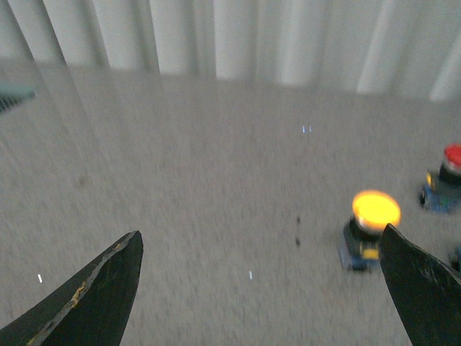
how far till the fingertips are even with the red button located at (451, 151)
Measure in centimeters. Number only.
19.8

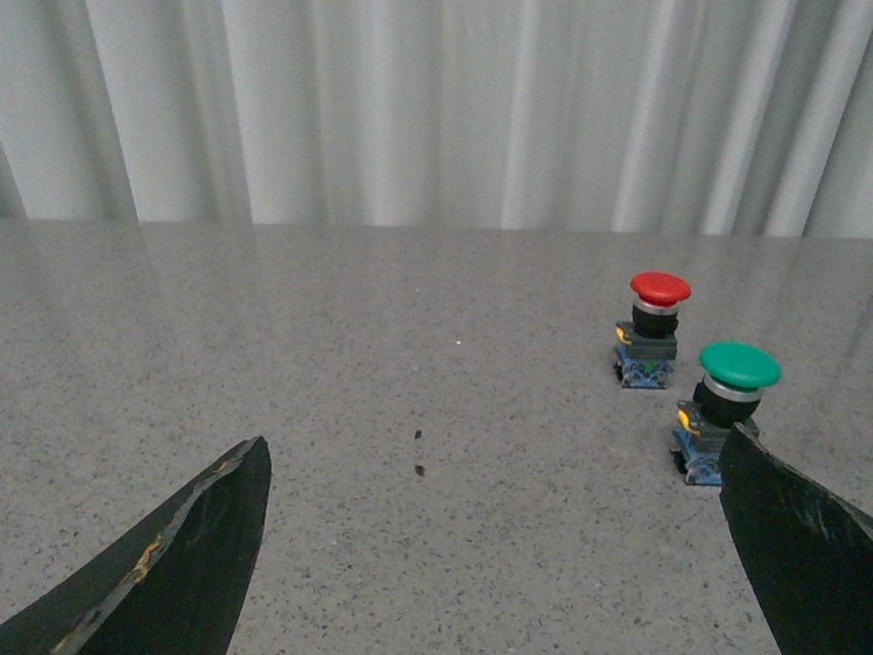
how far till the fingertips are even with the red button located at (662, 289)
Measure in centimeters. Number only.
24.4

